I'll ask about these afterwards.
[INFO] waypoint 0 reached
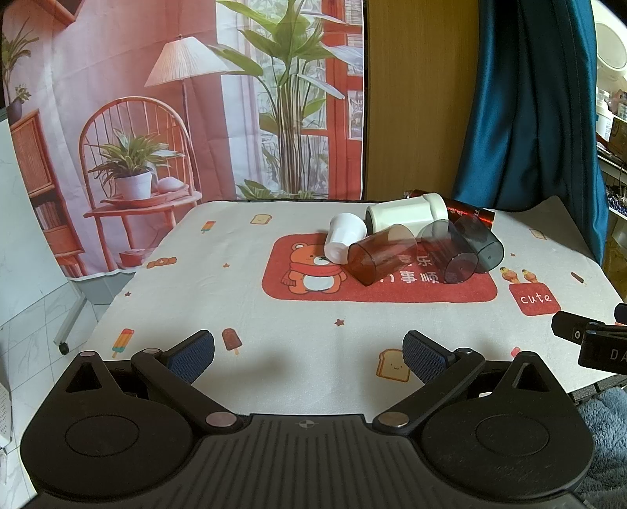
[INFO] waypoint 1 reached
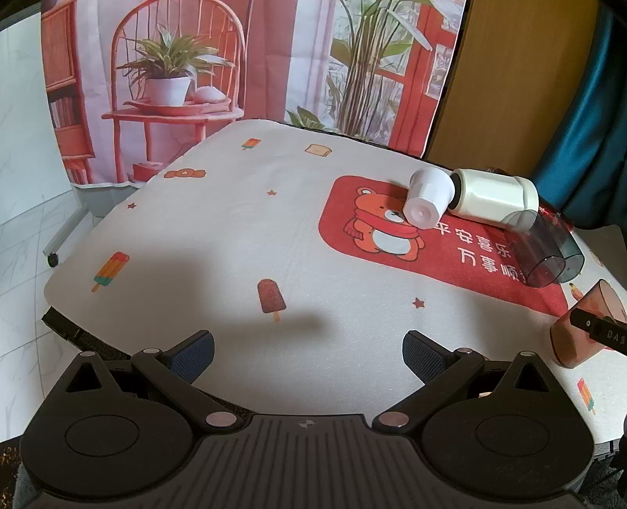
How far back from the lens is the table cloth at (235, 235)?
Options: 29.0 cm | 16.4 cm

29.0 cm

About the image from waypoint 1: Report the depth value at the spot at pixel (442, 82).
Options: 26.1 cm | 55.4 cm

55.4 cm

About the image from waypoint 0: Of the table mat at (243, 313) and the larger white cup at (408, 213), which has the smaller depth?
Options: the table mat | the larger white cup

the table mat

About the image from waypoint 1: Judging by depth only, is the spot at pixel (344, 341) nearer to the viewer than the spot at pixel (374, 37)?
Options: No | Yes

Yes

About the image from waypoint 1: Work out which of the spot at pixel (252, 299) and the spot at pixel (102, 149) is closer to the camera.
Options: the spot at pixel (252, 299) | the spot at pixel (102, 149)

the spot at pixel (252, 299)

